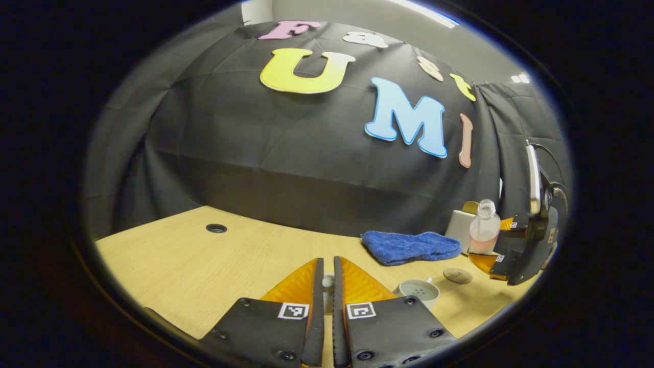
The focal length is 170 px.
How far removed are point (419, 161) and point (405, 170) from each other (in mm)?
77

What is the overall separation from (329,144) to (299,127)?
0.12m

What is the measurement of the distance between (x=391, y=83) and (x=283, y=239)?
77.3 cm

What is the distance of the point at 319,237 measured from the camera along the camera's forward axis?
18.61 inches

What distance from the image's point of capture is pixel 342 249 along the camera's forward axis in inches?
16.34

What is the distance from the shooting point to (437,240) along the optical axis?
1.535ft

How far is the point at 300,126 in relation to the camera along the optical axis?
0.48m

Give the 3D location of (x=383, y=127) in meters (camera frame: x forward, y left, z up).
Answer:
(0.517, -0.201, 0.251)

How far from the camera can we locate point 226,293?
14.8 centimetres

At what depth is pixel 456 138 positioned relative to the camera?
55.5 centimetres

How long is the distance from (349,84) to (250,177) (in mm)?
525

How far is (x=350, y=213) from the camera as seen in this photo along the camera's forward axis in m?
0.53

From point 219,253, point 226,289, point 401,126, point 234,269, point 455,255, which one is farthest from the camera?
point 401,126

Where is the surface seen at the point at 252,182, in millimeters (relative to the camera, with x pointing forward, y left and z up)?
(480, 235, 23)

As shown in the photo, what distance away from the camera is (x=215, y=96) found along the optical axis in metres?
0.41

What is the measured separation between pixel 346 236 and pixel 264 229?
270 mm

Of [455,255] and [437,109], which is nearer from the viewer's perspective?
[455,255]

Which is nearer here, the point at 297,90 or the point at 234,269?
the point at 234,269

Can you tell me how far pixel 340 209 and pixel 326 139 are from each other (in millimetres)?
258

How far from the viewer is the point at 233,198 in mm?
484

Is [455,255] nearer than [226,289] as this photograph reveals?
No

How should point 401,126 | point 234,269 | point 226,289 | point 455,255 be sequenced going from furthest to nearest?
point 401,126
point 455,255
point 234,269
point 226,289

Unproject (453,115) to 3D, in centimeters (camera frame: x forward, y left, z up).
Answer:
(54.8, -63.5, 41.6)
